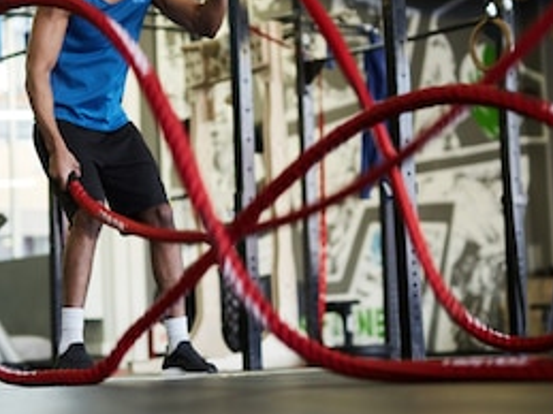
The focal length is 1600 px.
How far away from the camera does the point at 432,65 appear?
1732 centimetres

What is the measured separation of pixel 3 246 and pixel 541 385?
591 inches

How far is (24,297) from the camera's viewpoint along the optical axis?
15.9 metres

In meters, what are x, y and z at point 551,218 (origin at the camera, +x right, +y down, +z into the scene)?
(3.07, 0.13, 17.93)

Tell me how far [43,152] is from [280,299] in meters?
5.00

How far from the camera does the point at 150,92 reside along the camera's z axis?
3.60 metres

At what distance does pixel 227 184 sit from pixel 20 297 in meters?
2.41

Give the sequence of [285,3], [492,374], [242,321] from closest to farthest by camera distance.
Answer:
[492,374] → [242,321] → [285,3]

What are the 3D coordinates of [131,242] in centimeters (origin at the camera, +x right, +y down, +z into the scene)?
(-148, 36, 1621)

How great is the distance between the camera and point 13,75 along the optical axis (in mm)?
17915

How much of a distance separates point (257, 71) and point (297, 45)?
143 centimetres

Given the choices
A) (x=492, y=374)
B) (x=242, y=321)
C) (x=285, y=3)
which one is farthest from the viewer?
(x=285, y=3)

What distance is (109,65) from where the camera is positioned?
5282 millimetres

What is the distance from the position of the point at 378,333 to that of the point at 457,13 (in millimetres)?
3916

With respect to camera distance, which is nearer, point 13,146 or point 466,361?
point 466,361

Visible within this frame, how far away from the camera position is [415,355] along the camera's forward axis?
5453 mm

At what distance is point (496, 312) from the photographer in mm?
17303

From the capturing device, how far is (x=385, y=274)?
7.52 meters

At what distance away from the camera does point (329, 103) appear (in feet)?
57.4

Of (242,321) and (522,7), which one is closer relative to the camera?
(242,321)

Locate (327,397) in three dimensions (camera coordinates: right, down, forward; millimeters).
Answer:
(98, 366, 3068)

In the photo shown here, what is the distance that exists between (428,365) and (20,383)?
71.8 inches
